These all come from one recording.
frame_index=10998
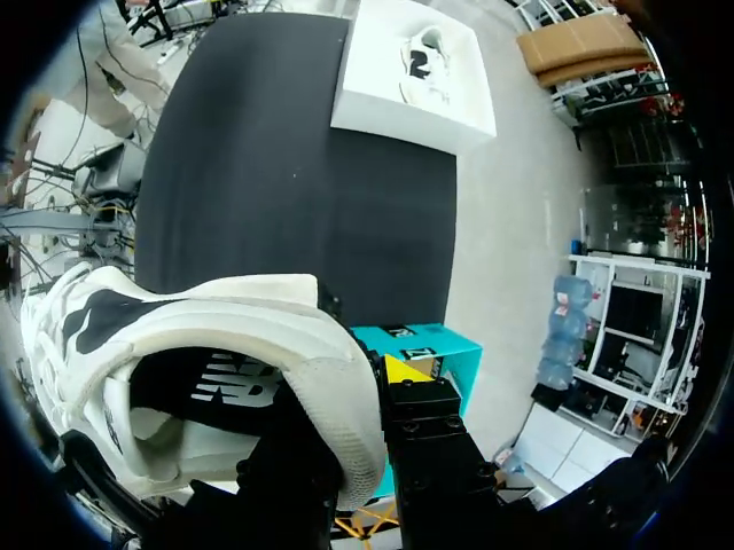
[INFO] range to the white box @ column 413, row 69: 15.8 inches
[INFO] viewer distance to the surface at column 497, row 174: 59.8 inches
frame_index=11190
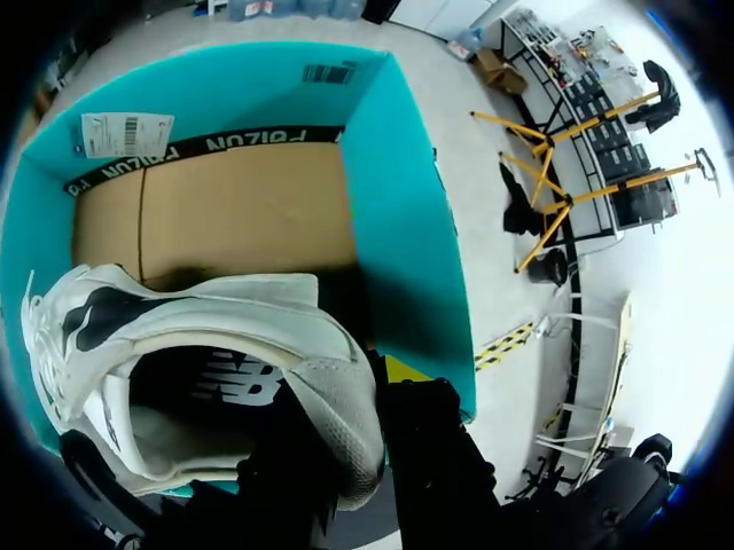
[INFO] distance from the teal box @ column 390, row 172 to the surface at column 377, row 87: 3.3 inches
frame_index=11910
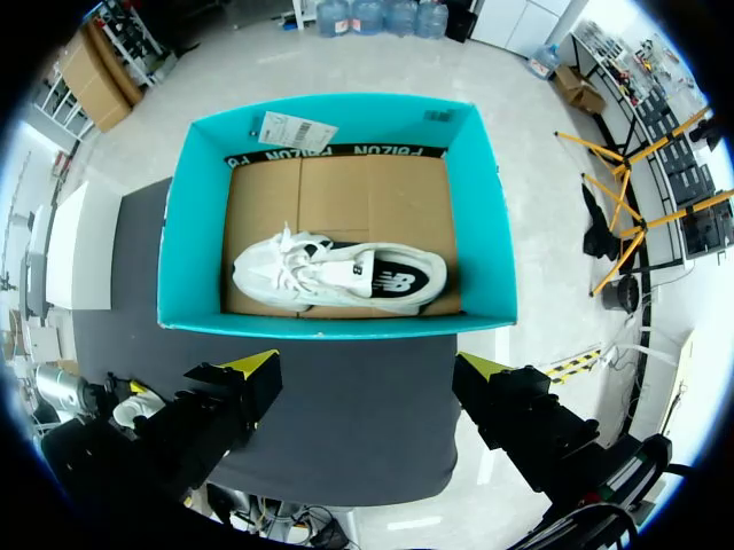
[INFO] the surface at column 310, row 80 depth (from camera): 51.5 inches
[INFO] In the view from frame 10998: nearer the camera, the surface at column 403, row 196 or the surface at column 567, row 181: the surface at column 403, row 196
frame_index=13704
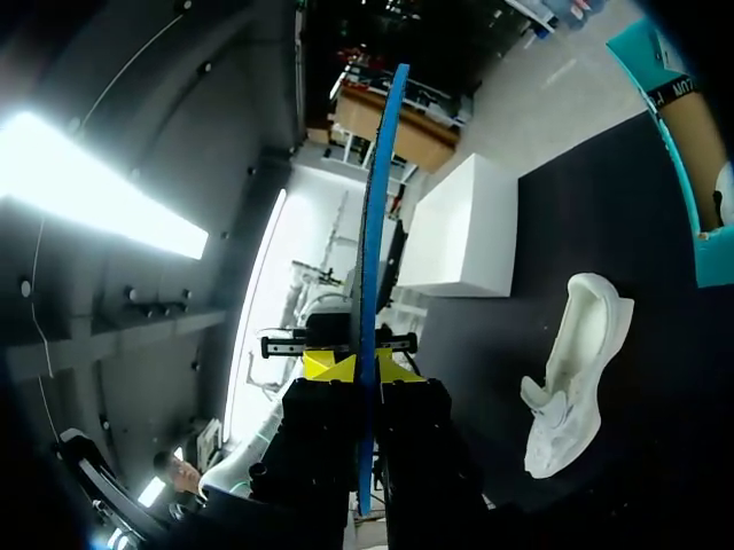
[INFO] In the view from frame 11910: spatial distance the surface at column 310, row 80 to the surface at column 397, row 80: 24.4 inches
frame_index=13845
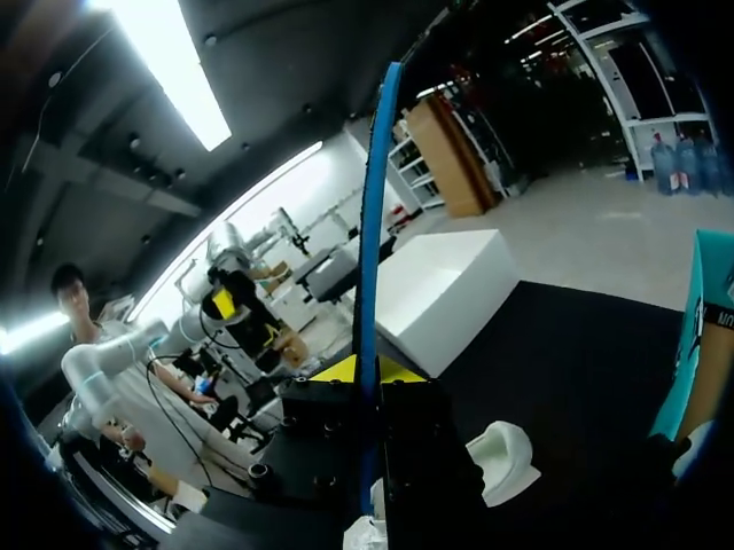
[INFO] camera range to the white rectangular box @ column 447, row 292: 16.3 inches
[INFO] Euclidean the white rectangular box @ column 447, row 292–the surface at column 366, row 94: 193.5 inches
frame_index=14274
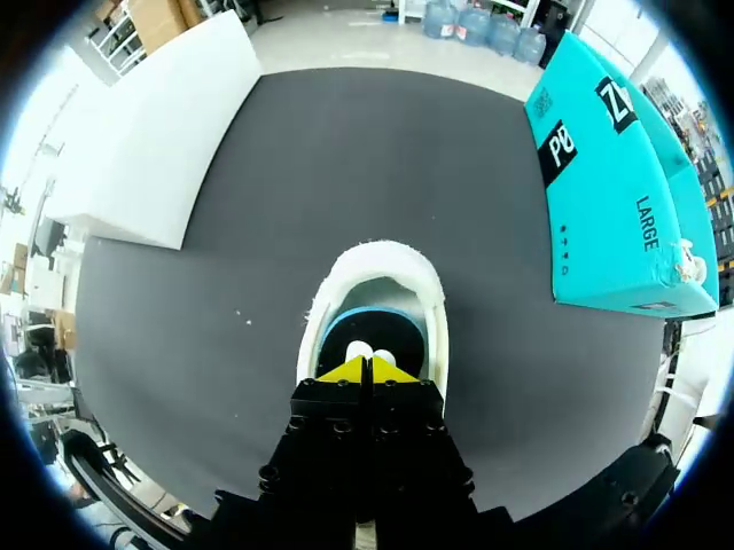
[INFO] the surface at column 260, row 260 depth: 8.3 inches
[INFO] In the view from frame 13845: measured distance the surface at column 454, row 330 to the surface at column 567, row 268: 58.3 inches
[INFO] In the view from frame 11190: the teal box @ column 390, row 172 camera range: 7.1 inches
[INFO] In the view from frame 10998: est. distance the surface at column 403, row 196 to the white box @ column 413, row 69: 12.3 inches
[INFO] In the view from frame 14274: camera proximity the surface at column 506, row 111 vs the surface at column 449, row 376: the surface at column 449, row 376
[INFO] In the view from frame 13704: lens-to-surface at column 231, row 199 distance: 159.8 inches
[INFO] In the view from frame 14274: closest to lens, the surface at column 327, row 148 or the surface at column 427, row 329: the surface at column 427, row 329
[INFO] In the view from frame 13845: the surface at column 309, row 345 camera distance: 125.7 inches
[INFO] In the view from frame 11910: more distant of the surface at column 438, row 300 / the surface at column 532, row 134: the surface at column 532, row 134
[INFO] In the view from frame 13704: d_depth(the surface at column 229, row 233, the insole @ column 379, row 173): 172.0 inches
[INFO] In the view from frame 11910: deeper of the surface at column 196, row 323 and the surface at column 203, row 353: the surface at column 203, row 353
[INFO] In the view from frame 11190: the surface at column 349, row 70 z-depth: 6.0 inches
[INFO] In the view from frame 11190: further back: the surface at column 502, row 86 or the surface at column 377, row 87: the surface at column 502, row 86
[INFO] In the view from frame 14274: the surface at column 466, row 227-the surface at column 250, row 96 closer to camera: the surface at column 466, row 227
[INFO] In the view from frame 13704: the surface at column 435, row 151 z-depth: 119.3 inches
